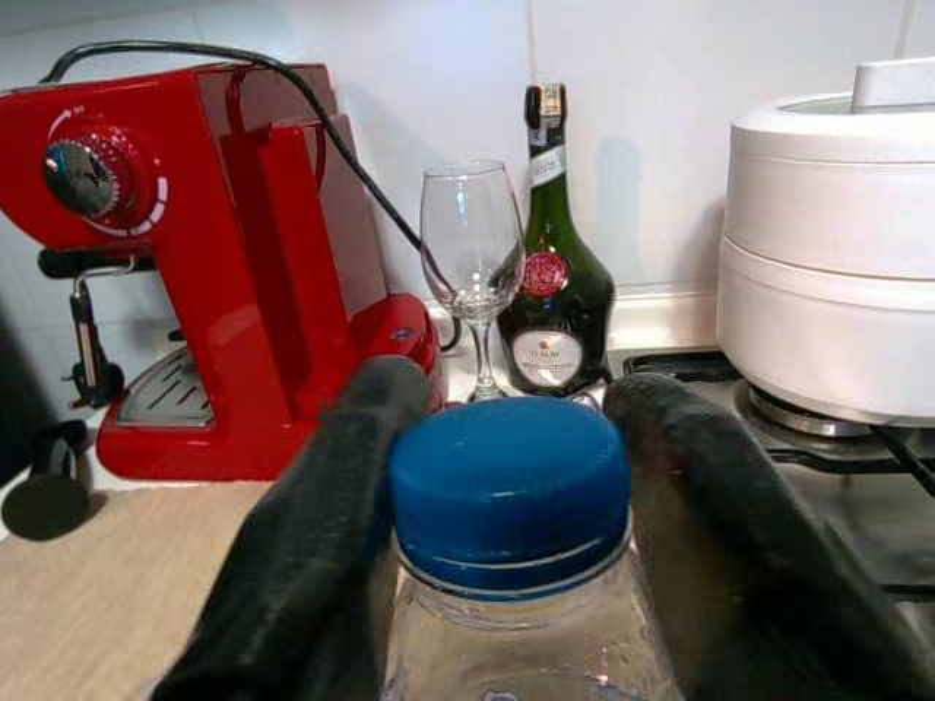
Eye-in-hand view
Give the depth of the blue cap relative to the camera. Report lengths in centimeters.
Approximately 6.6 centimetres
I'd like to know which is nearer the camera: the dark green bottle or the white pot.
The white pot
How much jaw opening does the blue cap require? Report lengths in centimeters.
Approximately 2.9 centimetres
